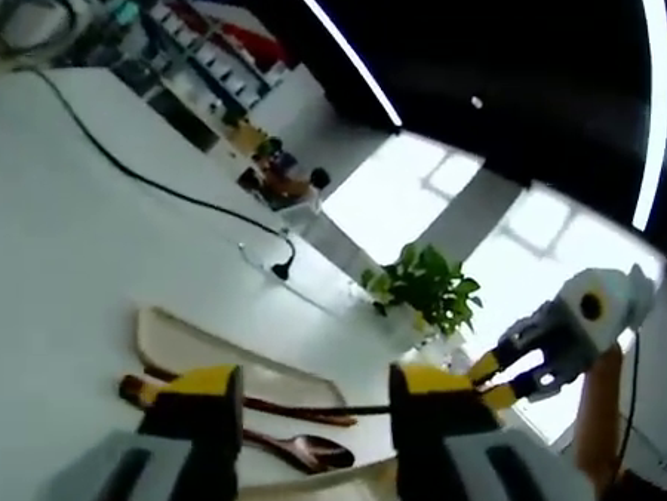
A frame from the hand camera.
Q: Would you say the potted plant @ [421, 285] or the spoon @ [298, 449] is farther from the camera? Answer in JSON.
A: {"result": "potted plant"}
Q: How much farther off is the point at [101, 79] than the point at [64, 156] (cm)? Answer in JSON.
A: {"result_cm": 27.7}
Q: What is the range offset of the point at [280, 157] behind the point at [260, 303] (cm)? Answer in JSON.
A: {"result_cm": 289.8}
